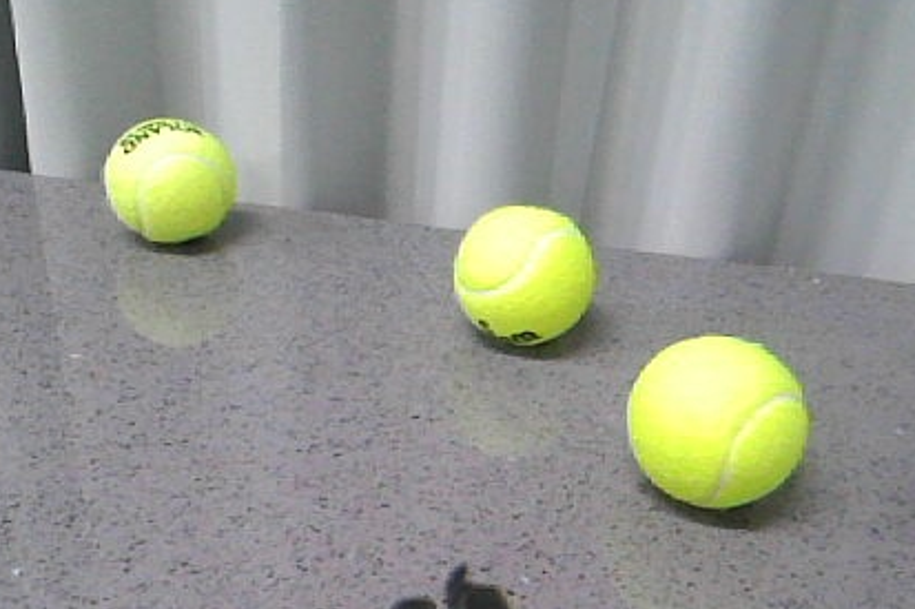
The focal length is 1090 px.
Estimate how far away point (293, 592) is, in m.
0.373
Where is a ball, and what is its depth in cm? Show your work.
Location: (718, 417)
Opposite edges: (653, 358), (778, 484)
Apparent size = sqrt((778 - 653)^2 + (484 - 358)^2) = 177 px
Real size: about 6.5 cm
Distance = focal length * real size / apparent size = 1090 * 6.5 / 177 = 40.0 cm
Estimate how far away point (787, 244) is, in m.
0.669
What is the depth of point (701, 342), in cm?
41.8
